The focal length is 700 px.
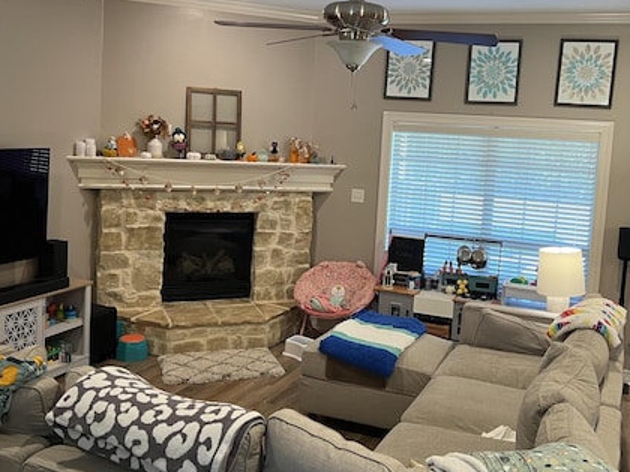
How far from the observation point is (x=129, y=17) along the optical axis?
5441 mm

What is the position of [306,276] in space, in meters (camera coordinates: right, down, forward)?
(-0.07, 0.34, 6.05)

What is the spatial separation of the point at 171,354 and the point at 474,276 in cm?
243

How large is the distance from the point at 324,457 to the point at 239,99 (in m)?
4.26

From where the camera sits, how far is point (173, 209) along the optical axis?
5.74 metres

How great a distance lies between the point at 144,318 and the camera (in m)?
5.57

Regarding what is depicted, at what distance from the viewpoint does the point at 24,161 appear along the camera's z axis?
4.81 m

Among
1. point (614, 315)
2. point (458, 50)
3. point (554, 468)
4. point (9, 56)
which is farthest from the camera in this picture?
point (458, 50)

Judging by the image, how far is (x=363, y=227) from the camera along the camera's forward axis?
20.1ft

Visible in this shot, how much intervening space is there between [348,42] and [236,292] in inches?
133

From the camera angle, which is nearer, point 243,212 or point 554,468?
point 554,468

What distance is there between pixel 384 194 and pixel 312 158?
0.70 metres

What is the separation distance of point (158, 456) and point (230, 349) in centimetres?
361

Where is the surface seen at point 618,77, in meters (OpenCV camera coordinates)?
(2.27, -1.19, 5.12)

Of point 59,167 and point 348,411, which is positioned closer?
point 348,411

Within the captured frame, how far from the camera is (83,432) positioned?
222 cm

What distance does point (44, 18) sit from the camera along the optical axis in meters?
4.91

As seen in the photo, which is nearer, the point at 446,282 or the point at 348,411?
the point at 348,411

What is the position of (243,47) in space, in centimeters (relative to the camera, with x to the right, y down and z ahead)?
(-59, -158, 583)

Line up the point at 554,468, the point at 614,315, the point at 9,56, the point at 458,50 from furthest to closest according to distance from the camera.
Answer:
the point at 458,50 → the point at 9,56 → the point at 614,315 → the point at 554,468

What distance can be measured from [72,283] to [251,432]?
3.35 m

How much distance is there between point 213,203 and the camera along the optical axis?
19.2 feet

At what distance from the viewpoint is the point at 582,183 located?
5389mm
